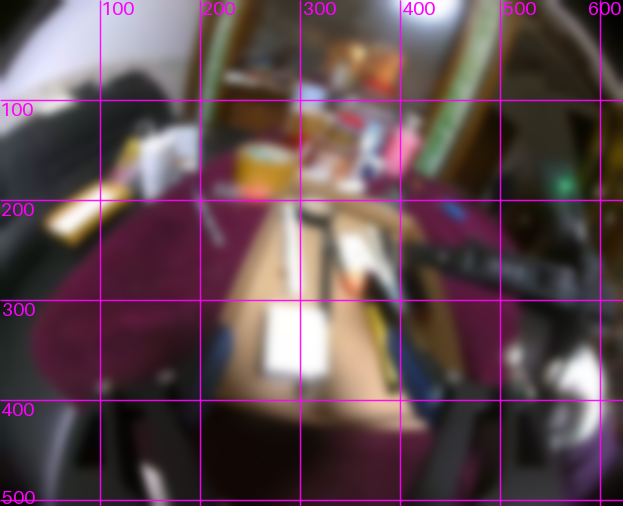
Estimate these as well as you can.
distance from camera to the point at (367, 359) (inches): 7.6
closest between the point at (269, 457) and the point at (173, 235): point at (269, 457)
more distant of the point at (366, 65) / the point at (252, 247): point at (366, 65)
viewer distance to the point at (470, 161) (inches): 145.7
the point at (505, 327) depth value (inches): 11.3
